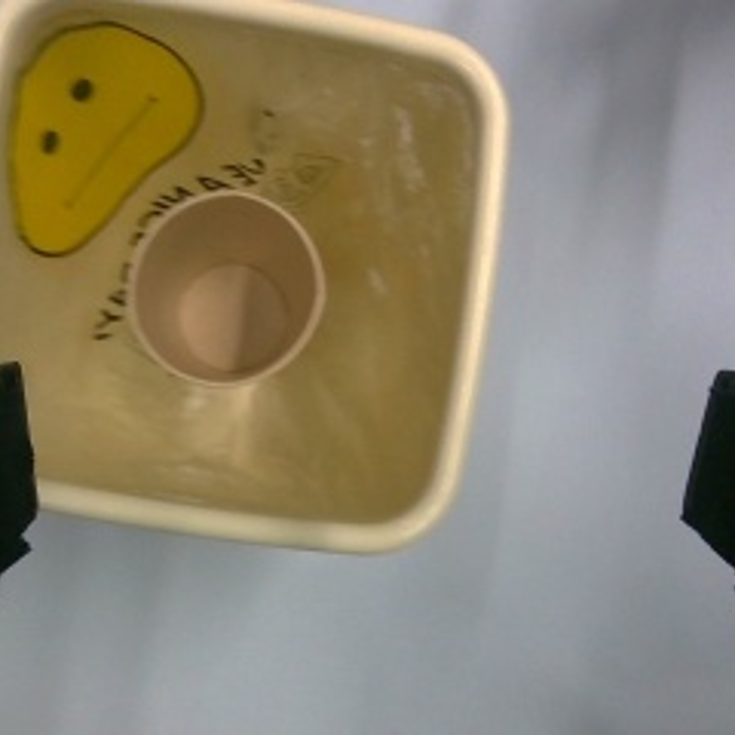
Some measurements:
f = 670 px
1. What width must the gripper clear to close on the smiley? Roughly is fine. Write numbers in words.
Sixty-eight millimetres
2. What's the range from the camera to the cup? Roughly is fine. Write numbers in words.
Three hundred eighteen millimetres
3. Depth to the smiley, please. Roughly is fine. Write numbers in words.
Two hundred thirty-six millimetres
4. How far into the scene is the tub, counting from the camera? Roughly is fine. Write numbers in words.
One hundred eighty-seven millimetres
